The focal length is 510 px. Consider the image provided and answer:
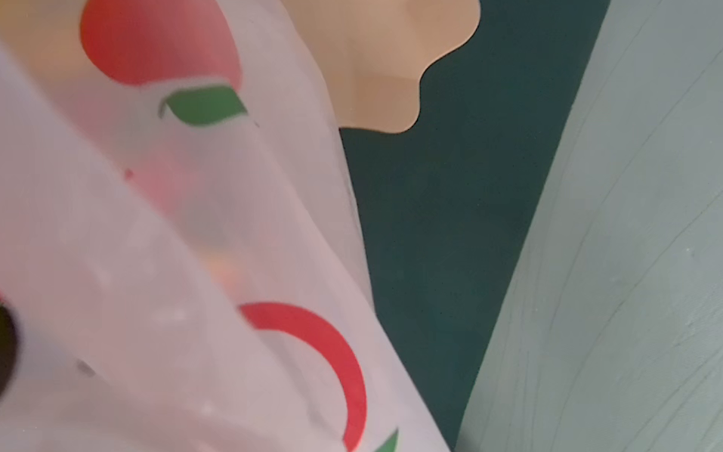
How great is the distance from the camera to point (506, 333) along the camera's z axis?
0.688 m

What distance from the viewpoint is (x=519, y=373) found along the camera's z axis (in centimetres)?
67.5

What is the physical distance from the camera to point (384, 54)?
0.415 m

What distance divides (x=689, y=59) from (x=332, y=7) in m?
0.448

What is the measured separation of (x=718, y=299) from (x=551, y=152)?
0.220m

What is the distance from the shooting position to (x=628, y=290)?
24.33 inches

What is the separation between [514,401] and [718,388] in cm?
20.5

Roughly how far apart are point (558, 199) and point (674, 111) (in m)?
0.143

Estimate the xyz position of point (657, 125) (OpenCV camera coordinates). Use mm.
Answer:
(324, -103, 632)

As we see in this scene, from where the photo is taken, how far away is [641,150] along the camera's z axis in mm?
636

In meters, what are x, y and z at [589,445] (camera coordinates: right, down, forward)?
(0.253, 0.236, 0.612)

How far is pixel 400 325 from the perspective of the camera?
0.533m

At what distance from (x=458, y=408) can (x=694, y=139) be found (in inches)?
14.97

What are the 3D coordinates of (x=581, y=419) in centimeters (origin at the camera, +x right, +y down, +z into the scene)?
(24.8, 21.2, 62.2)

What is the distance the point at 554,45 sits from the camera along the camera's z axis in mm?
608

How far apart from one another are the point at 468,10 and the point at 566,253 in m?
0.352

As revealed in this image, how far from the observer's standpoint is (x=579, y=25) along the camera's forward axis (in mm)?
631

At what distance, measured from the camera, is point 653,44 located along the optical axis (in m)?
0.651
